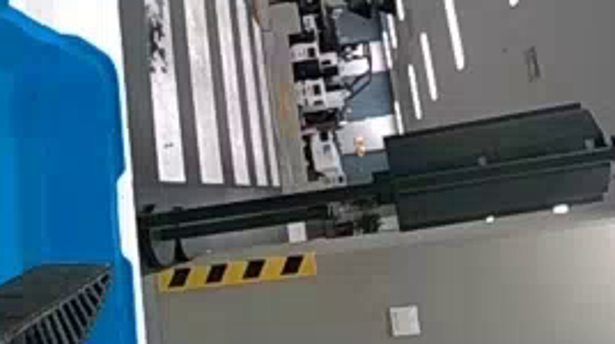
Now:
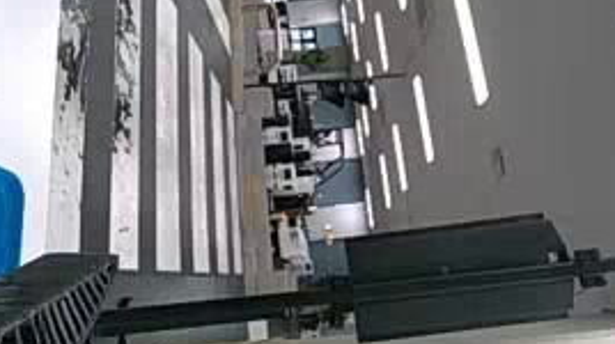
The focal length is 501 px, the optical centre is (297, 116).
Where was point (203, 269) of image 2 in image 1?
[243, 181]
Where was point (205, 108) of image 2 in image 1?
[232, 26]
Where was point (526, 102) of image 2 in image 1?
out of view
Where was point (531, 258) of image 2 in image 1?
[567, 145]
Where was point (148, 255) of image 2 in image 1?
[192, 169]
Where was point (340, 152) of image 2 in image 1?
[368, 66]
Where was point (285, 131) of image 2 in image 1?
[312, 47]
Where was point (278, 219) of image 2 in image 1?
[310, 133]
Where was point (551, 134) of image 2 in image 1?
[588, 29]
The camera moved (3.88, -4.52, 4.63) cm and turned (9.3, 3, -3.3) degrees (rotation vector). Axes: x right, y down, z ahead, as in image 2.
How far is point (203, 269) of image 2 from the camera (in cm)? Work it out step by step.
Same point in image 1: (243, 181)
Lens distortion: small
With the camera's turn undone = (243, 181) rotated by (-9.3, -3, 3.3) degrees = (208, 263)
Parallax in y = 263 − 269 = -6 px, too small to triangulate
Depth by eye ≈ 441.0 cm
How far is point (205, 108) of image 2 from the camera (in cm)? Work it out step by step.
Same point in image 1: (232, 26)
Lens distortion: small
With the camera's turn undone = (232, 26) rotated by (-9.3, -3, 3.3) degrees = (209, 104)
Parallax in x = 209 − 205 = 4 px, too small to triangulate
Depth by eye ≈ 519.4 cm
